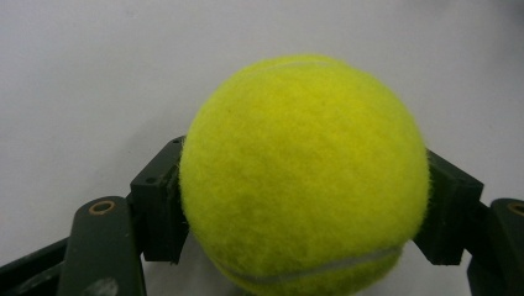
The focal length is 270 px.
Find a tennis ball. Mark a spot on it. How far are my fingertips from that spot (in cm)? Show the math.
Where the fingertips would meet: at (286, 163), depth ≈ 11.2 cm
Tennis ball: at (304, 174), depth ≈ 4.8 cm
Ahead = object depth - fingertip depth = 4.8 - 11.2 = -6.4 cm
Right of the fingertips ≈ -0.3 cm
Down from the fingertips ≈ -0.2 cm
Distance = √(ahead² + right² + down²) = √((-6.4)² + (-0.3)² + (-0.2)²) = 6.4 cm
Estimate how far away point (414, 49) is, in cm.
15.3
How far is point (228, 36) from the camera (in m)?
0.133
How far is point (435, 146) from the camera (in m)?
0.132
